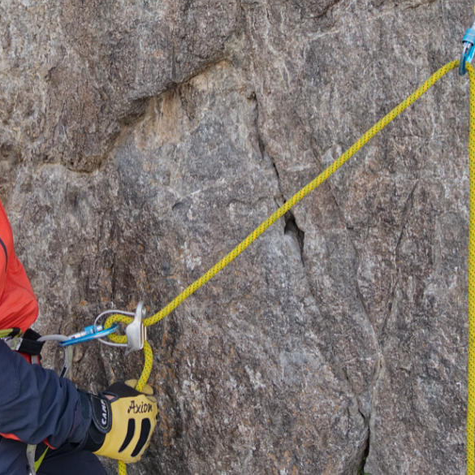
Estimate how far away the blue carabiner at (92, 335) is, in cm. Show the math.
Endpoints: (59, 342), (118, 328)
Real size: about 25.3 cm
Size in pixels = sqrt((118 - 59)^2 + (342 - 328)^2) = 61 px
Focal length: about 680 px
Depth = focal length * real size / size in pixels = 680 * 25.3 / 61 = 282.0 cm
